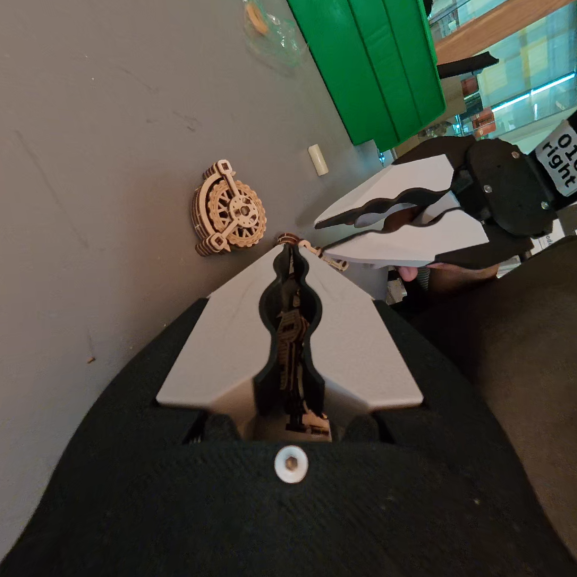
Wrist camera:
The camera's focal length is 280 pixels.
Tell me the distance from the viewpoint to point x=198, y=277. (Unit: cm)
12.8 centimeters
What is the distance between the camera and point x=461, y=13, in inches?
146.5 inches
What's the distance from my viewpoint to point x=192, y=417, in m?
0.063 meters
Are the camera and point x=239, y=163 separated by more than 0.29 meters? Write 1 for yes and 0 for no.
0
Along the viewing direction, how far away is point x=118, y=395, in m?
0.068 meters
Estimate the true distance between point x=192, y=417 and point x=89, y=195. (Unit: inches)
3.3 inches
